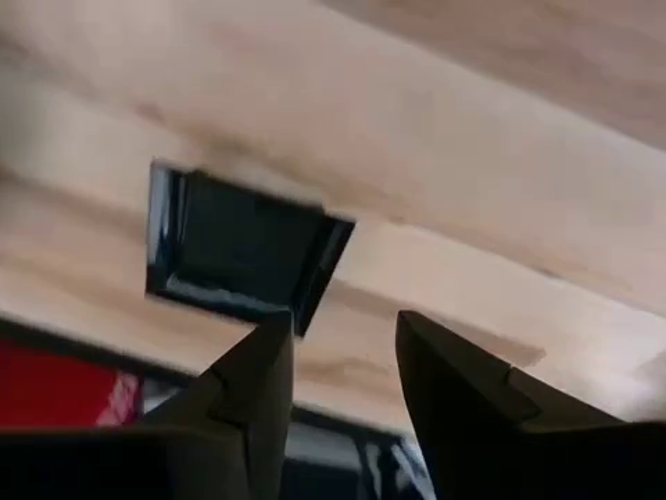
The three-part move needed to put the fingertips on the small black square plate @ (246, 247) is 1.3 inches left, 0.0 inches up and 2.1 inches forward.
